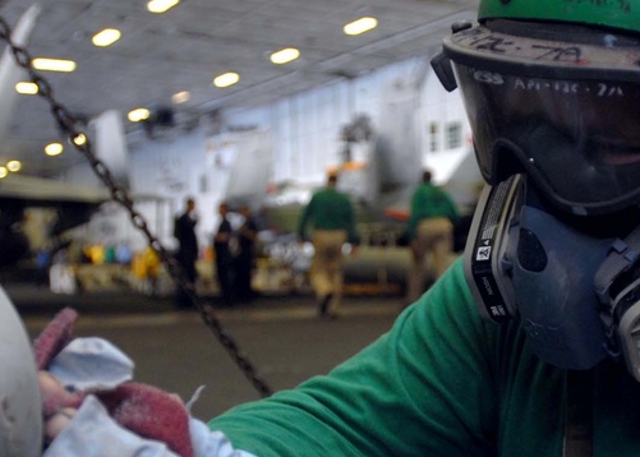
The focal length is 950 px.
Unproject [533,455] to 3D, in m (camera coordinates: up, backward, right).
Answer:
(-0.27, -1.08, 0.25)

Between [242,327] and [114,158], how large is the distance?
1155 cm

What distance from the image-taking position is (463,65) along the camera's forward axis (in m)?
0.99

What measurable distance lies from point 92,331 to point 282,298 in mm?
6662

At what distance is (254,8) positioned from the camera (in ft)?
60.3

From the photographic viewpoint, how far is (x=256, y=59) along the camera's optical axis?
23.0 meters

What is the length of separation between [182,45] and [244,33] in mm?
1787

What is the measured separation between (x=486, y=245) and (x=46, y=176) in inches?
1306

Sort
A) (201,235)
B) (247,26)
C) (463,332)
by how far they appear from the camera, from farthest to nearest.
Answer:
(201,235) → (247,26) → (463,332)

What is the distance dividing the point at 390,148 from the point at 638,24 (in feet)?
55.2

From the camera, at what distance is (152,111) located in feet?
97.8

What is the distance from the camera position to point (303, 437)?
1134 millimetres

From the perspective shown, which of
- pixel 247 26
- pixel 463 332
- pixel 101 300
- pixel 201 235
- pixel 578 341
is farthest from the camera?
pixel 201 235

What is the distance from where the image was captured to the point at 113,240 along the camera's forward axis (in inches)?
1278

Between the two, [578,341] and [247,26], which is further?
[247,26]

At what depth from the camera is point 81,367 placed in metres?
0.80

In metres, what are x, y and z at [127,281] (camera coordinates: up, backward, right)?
(-1.27, -22.83, -4.52)

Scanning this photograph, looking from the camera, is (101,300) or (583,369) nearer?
(583,369)

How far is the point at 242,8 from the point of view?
18.4 meters

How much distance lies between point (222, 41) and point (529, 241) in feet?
68.0

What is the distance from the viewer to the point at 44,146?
3173 cm

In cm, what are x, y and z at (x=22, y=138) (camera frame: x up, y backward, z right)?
(311, -3436, -1034)
